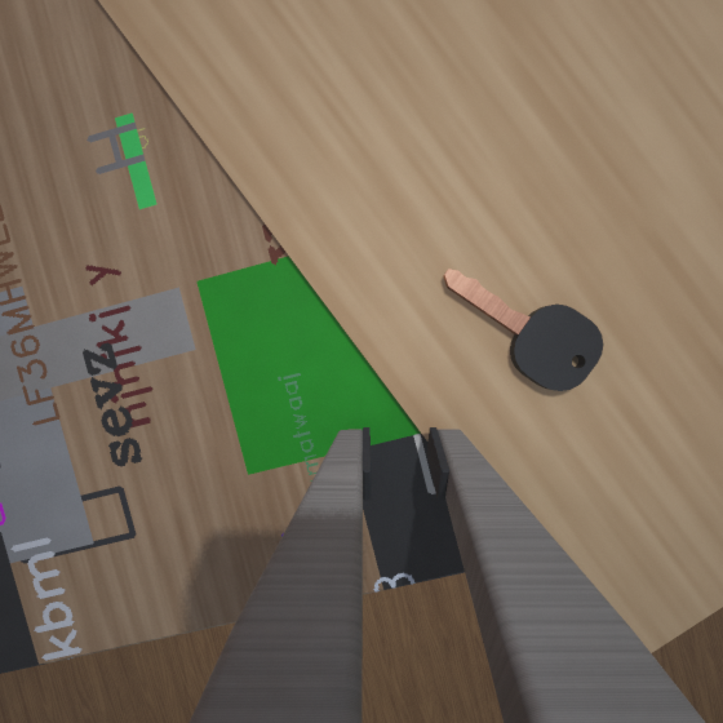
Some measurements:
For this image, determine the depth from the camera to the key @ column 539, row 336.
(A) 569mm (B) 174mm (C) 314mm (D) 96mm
(D)
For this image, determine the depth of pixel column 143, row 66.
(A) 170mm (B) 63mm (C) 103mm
(C)
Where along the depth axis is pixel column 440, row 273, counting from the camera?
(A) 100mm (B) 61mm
(A)
